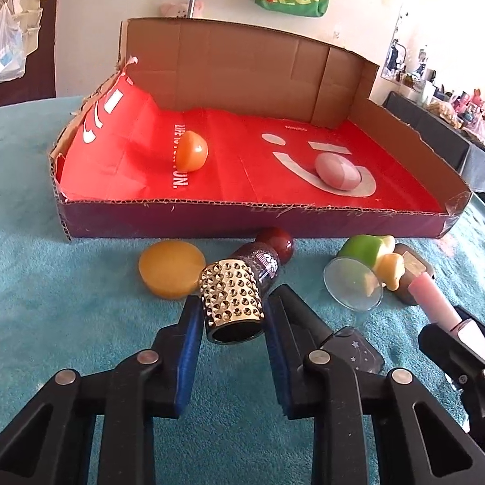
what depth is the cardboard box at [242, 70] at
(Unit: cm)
33.4 centimetres

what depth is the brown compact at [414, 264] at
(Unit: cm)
18.3 centimetres

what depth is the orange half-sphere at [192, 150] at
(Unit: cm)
22.8 centimetres

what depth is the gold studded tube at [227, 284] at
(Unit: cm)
11.4 centimetres

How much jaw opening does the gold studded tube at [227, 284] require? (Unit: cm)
2.4 centimetres

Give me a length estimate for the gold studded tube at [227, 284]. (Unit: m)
0.038 metres

